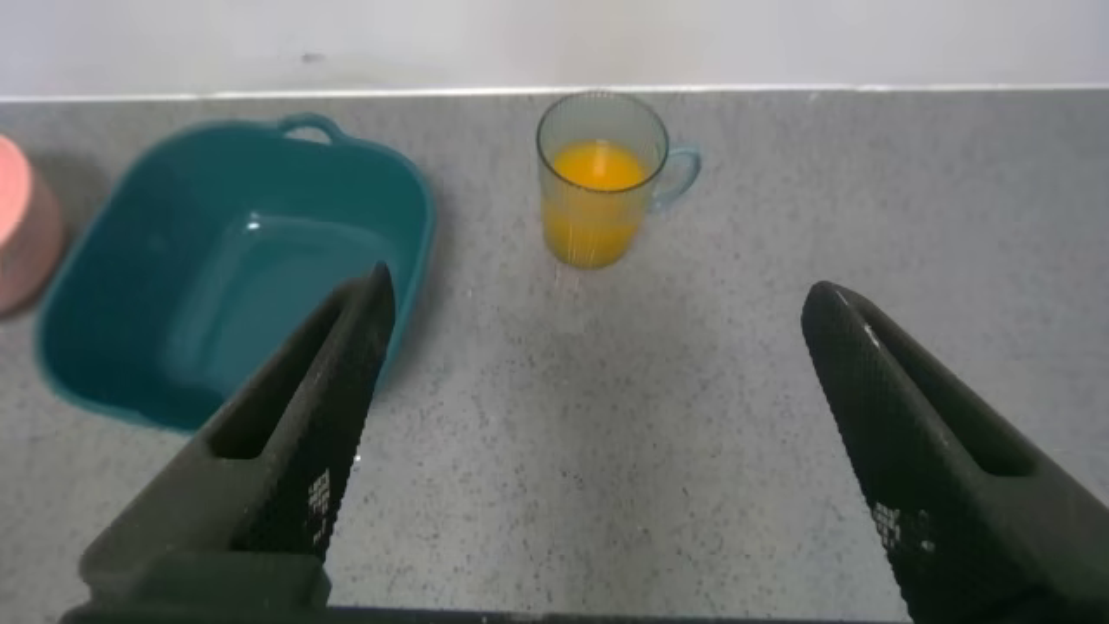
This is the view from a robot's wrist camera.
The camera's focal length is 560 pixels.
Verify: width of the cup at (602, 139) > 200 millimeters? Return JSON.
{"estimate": false}
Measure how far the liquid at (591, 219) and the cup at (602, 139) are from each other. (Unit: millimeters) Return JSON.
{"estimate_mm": 64}
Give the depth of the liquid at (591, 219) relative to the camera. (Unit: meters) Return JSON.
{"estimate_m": 0.373}
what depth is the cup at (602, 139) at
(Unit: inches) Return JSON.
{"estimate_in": 15.5}
